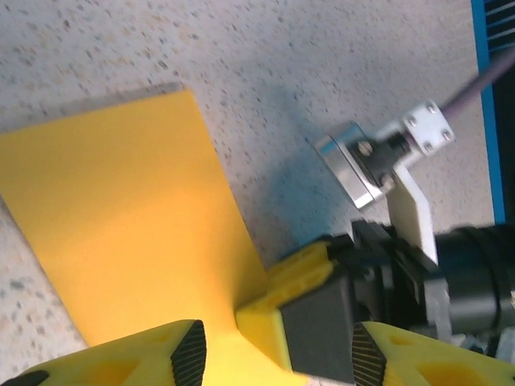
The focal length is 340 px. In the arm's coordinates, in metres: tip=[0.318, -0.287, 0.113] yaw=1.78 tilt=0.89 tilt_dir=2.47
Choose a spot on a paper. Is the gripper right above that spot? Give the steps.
Paper: pixel (125, 221)
Going straight down, the gripper lands at: (136, 287)
Gap right in the picture ≈ -0.006 m
Gap up in the picture ≈ 0.032 m
Picture right, in the arm's axes = (cos(yaw), sin(yaw)) = (cos(1.78), sin(1.78)) = (-0.208, 0.978)
Picture up, in the arm's axes = (-sin(yaw), cos(yaw)) = (-0.978, -0.208)
Move = gap right * picture right + gap up * picture up = -0.006 * (-0.208, 0.978) + 0.032 * (-0.978, -0.208) = (-0.030, -0.013) m
New position = tip + move = (0.318, -0.287) + (-0.030, -0.013) = (0.288, -0.300) m
Distance to move = sqrt((-0.030)^2 + (-0.013)^2) = 0.033 m
Lined up (within 0.02 m)? 0.033 >= 0.02, so no
